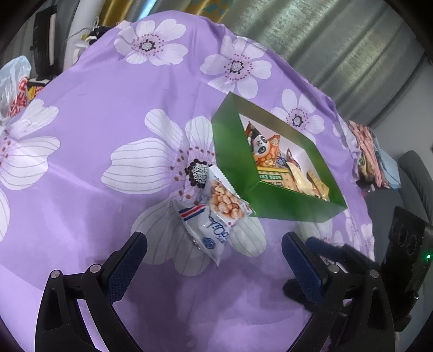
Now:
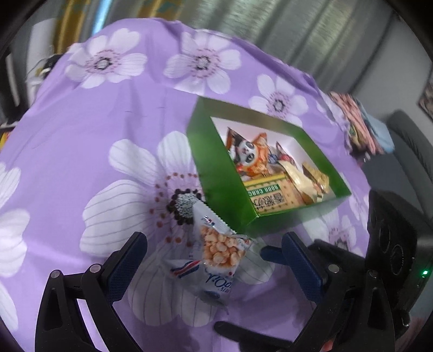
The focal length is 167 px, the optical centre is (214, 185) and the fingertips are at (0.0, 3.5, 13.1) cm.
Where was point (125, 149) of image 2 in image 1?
[159, 116]
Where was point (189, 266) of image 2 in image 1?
[196, 208]
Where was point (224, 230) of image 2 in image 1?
[230, 191]
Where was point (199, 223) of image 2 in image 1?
[211, 179]
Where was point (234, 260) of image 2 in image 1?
[235, 213]
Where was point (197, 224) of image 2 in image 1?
[209, 180]
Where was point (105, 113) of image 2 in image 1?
[144, 86]
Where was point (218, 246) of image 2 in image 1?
[224, 198]
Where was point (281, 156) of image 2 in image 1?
[289, 160]
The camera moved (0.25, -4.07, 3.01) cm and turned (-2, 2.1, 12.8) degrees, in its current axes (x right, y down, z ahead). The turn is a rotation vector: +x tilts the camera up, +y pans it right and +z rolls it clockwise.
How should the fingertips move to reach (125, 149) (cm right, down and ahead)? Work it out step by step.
Same point in image 1: (159, 116)
Lens distortion: large, but it has little effect on this depth
Without the rotation = (159, 116) rotated by (2, -2.1, -12.8) degrees = (136, 123)
Disparity in y = 123 − 149 = -26 px
Pixels from centre = 123 − 185 = -62 px
Depth = (focal length × move down − pixels from centre × move ahead) / disparity = (167 × (-4.07) − (-62) × 3.01) / (-26) = (-679.69 − (-186.62)) / (-26) = -493.07 / (-26) = 19.0 cm
Right of the camera ≈ -11.6 cm
Down from the camera ≈ -4.7 cm
Offset = (right, down, depth) − fingertips = (-11.6, -4.7, 19.0) − (0.0, 3.5, 13.1) = (-11.6, -8.2, 5.9) cm
Between the fingers? no
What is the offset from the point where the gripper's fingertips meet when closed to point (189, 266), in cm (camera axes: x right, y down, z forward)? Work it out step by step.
Same point in image 1: (196, 208)
Lens distortion: too large to triangulate
Estimated depth ≈ 11.1 cm
Right of the camera ≈ -1.9 cm
Down from the camera ≈ 5.9 cm
Offset = (right, down, depth) − fingertips = (-1.9, 5.9, 11.1) − (0.0, 3.5, 13.1) = (-1.9, 2.4, -2.0) cm
Between the fingers? no
